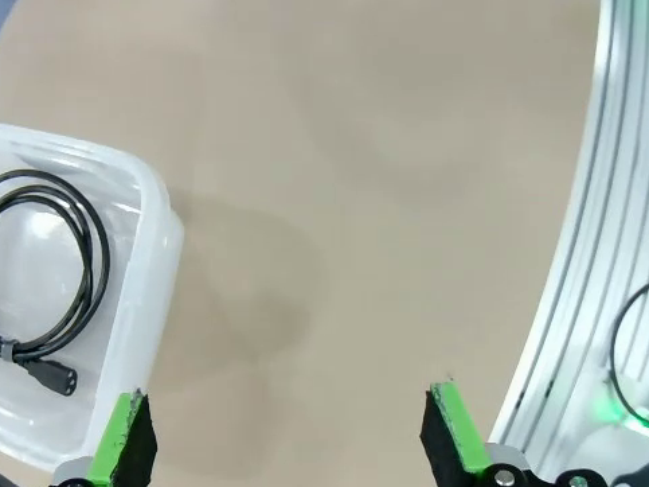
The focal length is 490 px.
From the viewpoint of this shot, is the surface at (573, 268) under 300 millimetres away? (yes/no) No.
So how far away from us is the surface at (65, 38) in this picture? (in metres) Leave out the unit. 0.414
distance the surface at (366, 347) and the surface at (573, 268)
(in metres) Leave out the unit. 0.295
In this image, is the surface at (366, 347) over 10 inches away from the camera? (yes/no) Yes.
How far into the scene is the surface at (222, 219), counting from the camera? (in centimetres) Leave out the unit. 38.1
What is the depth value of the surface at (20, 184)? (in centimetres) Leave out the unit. 38.1
